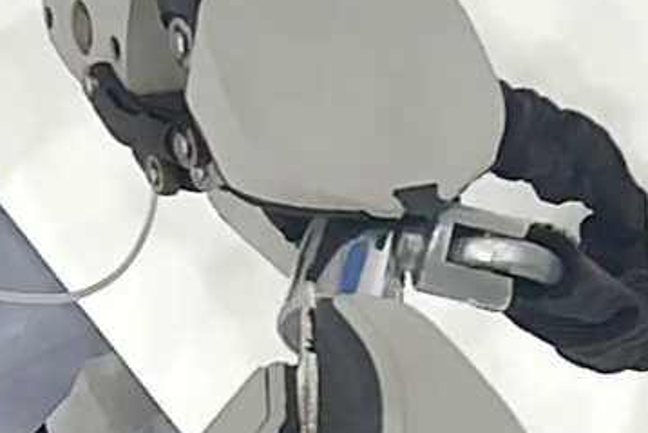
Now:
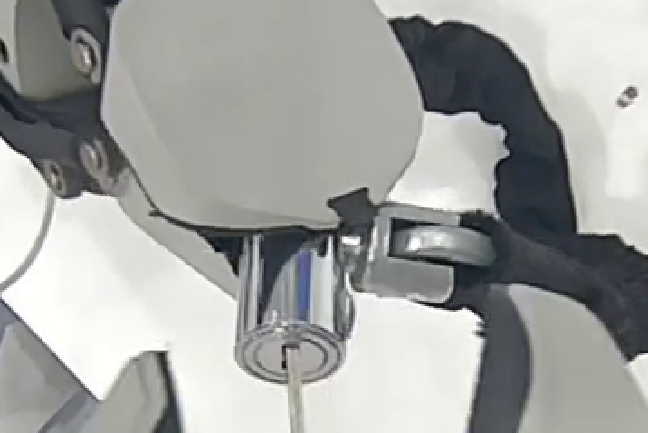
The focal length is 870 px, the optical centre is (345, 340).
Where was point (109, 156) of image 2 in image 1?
moved
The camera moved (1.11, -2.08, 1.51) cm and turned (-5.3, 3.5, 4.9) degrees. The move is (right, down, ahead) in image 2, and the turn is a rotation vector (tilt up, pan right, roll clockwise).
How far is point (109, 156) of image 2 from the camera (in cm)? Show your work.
In image 1: it moved, so can't triangulate
Depth: about 16.7 cm
